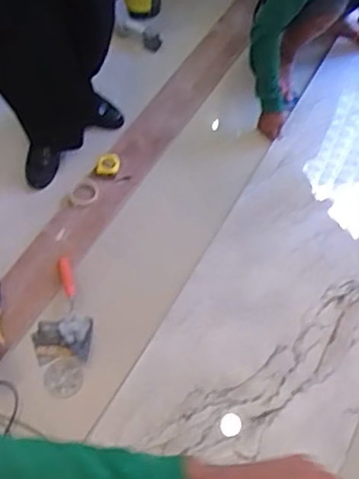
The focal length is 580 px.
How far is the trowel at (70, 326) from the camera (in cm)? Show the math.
Edge pixels: (62, 257), (62, 356)
Actual span ~ 27.7 cm
Apparent span = 356 - 257 = 99 px
Depth = focal length * actual span / apparent span = 580 * 27.7 / 99 = 162.3 cm
